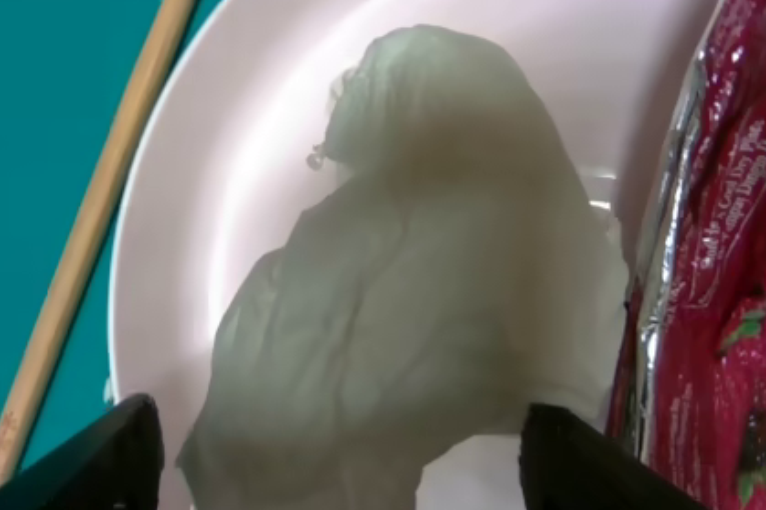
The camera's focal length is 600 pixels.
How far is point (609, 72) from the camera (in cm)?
10.9
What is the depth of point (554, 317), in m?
0.107
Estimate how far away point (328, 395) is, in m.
0.115
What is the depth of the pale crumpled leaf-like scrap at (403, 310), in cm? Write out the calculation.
Real size ≈ 7.1 cm
Edge pixels: (255, 266), (610, 372)
Size in the image = √((610 − 255)² + (372 − 266)²) = 370 px
Distance from the camera = focal length × real size / size in the image = 600 × 7.1 / 370 = 11.5 cm
